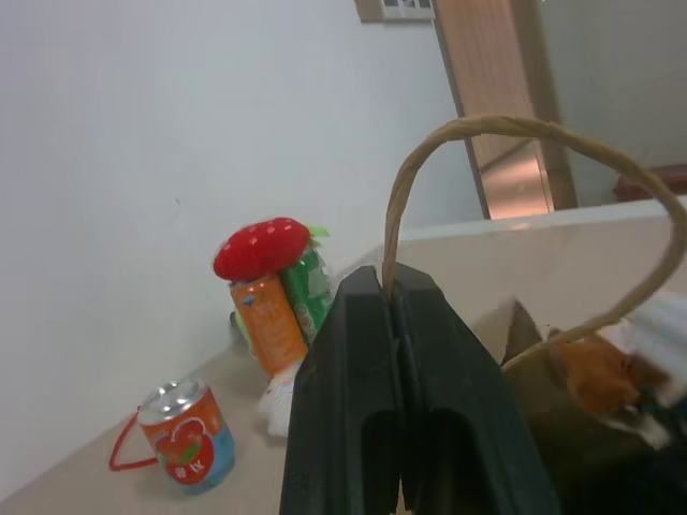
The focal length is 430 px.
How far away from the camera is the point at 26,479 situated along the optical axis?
469mm

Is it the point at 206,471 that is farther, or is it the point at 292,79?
the point at 292,79

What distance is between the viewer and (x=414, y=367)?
0.204 ft

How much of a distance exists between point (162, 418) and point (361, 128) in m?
0.726

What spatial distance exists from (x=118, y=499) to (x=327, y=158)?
0.653 metres

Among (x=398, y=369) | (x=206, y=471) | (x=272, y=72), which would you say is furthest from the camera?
(x=272, y=72)

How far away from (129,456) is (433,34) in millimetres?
1165

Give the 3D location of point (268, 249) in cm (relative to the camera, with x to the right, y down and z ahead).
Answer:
(-7.8, -1.0, 44.5)

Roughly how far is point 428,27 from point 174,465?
3.820ft

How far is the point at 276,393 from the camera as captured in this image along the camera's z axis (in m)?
0.407

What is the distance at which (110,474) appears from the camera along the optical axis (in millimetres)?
438

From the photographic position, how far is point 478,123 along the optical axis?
0.075 metres

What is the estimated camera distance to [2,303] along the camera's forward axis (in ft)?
1.542

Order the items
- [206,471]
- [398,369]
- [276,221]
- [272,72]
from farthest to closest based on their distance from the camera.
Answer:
[272,72]
[276,221]
[206,471]
[398,369]

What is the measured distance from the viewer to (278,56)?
797 millimetres

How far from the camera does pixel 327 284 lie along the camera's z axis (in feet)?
1.649

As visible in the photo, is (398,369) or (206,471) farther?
(206,471)

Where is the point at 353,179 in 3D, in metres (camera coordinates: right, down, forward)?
(0.022, -0.167, 0.889)

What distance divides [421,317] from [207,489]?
0.375 meters

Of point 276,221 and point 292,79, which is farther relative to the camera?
point 292,79

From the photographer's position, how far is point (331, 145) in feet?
2.812

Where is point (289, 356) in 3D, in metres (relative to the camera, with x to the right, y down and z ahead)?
(-0.059, 0.107, 0.460)

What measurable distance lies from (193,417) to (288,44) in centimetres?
71.3
